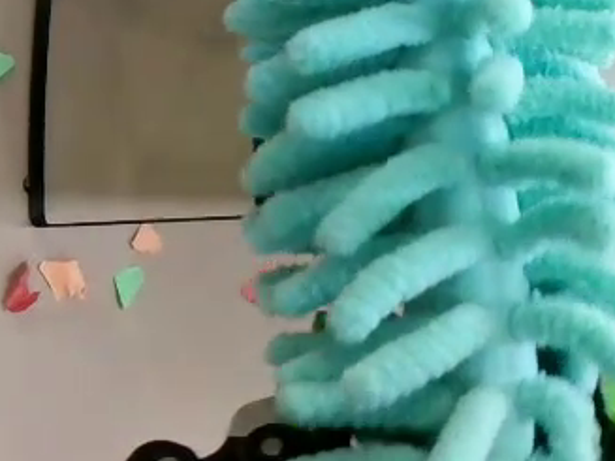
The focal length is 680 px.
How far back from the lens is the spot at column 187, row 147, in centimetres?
Approx. 51.0 cm.
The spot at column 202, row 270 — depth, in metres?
Approx. 0.523 m.
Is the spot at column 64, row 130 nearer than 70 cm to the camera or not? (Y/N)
Y.
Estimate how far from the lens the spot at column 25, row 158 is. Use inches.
Approx. 14.3 in.
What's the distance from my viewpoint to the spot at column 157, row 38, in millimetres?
Approx. 473 mm.
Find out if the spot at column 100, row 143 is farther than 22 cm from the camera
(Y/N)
Y.
